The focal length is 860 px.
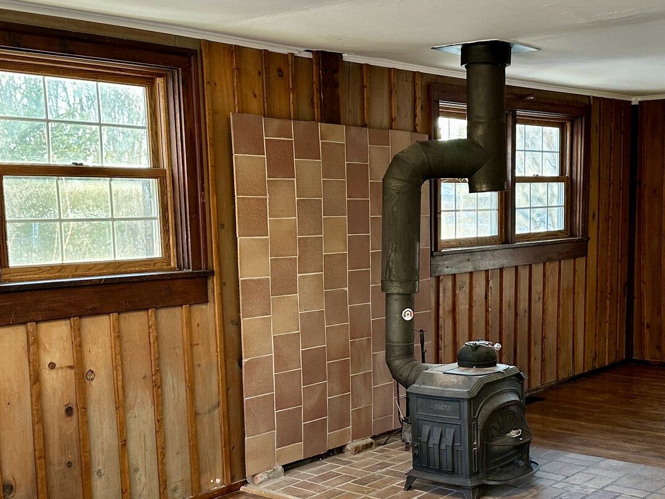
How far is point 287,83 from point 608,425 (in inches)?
125

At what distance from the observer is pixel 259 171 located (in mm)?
4824

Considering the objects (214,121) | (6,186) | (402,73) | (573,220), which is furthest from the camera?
(573,220)

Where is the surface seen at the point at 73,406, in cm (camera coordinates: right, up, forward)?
(-123, -75, 409)

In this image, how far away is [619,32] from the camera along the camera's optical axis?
15.7ft

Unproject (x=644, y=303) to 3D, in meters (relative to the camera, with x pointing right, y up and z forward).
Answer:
(2.99, -0.51, 8.17)

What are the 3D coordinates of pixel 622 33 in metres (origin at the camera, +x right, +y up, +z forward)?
(1.60, 1.18, 4.83)

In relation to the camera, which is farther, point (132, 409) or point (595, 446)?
point (595, 446)

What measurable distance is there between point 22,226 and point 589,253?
5213 mm

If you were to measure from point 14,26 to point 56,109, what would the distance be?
413 millimetres

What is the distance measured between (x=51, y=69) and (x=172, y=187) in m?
0.82

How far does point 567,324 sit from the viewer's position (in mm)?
7454

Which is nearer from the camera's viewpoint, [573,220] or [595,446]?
[595,446]

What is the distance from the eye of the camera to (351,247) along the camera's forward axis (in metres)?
5.38

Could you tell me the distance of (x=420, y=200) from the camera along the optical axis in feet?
16.6

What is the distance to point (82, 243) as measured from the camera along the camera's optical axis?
4238 mm

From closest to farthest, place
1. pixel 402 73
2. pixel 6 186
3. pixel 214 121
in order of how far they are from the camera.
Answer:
pixel 6 186, pixel 214 121, pixel 402 73

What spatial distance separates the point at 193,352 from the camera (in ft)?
15.0

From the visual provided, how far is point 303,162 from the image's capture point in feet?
16.6

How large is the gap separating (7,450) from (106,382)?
564 mm

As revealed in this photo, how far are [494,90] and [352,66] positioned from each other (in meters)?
0.91

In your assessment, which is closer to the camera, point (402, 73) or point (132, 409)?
point (132, 409)

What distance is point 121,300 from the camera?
13.9 feet
